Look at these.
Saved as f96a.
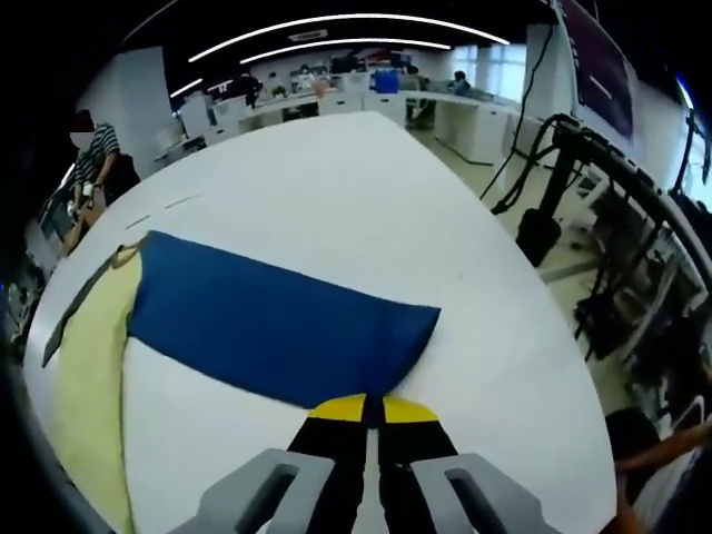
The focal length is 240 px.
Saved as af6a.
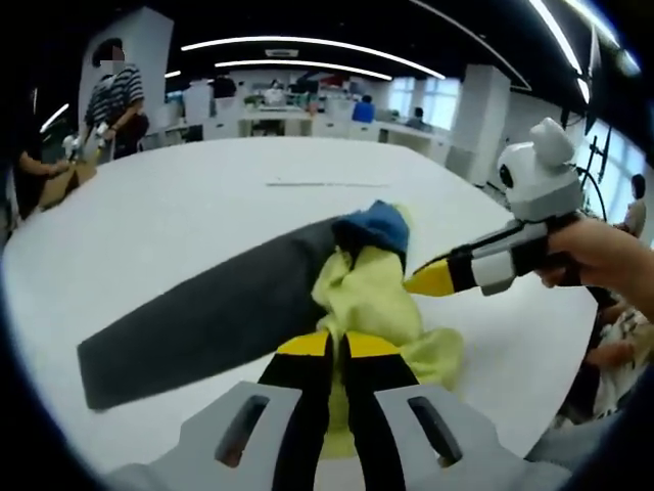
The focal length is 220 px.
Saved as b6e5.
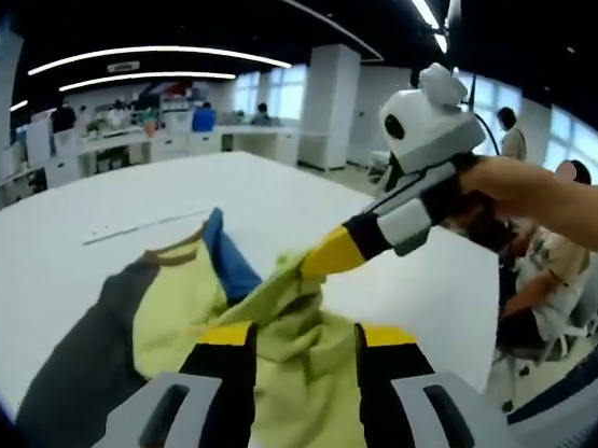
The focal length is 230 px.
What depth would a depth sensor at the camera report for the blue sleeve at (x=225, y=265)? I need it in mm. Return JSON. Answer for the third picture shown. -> {"answer_mm": 266}
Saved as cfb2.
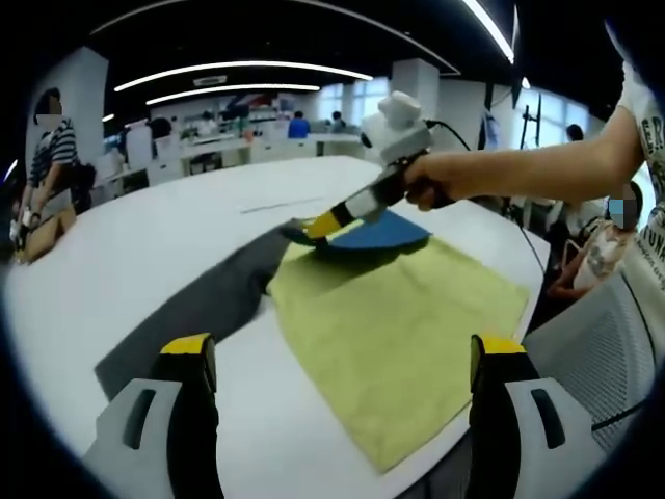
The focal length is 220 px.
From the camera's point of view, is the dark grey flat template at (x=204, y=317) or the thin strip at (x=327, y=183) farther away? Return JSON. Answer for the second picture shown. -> {"answer": "thin strip"}
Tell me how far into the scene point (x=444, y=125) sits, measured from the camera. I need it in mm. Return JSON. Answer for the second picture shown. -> {"answer_mm": 3938}
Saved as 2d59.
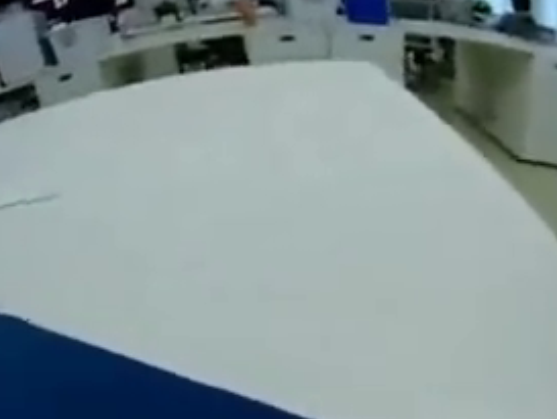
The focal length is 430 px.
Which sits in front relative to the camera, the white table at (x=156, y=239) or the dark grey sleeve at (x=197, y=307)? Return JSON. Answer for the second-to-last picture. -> {"answer": "dark grey sleeve"}
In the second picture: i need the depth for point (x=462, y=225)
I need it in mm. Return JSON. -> {"answer_mm": 403}
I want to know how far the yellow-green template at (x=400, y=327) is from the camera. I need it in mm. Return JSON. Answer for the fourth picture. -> {"answer_mm": 240}
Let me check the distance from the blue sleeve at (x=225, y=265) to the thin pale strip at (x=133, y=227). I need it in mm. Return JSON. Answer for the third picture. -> {"answer_mm": 260}
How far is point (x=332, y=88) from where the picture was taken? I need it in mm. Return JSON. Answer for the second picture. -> {"answer_mm": 4771}
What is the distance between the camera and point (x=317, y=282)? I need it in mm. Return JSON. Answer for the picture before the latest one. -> {"answer_mm": 299}
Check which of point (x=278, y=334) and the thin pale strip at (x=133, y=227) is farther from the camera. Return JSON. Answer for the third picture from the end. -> {"answer": "thin pale strip at (x=133, y=227)"}
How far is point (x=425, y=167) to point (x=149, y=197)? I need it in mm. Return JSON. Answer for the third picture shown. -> {"answer_mm": 602}
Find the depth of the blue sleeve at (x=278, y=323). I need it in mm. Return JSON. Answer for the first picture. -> {"answer_mm": 159}
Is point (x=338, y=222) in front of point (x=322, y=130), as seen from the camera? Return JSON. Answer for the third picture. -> {"answer": true}
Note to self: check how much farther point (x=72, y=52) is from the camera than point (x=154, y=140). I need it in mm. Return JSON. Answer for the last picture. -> {"answer_mm": 1580}
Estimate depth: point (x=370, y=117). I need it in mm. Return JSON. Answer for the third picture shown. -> {"answer_mm": 4136}
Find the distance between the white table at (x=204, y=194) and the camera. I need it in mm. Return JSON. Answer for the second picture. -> {"answer_mm": 372}
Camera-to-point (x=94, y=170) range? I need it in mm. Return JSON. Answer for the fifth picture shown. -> {"answer_mm": 481}
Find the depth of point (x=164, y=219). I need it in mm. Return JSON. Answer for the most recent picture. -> {"answer_mm": 348}
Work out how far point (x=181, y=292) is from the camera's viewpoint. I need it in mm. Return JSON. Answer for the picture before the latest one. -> {"answer_mm": 251}
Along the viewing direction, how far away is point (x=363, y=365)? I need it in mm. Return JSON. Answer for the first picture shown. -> {"answer_mm": 132}
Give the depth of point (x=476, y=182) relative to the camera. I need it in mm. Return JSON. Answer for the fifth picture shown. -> {"answer_mm": 385}
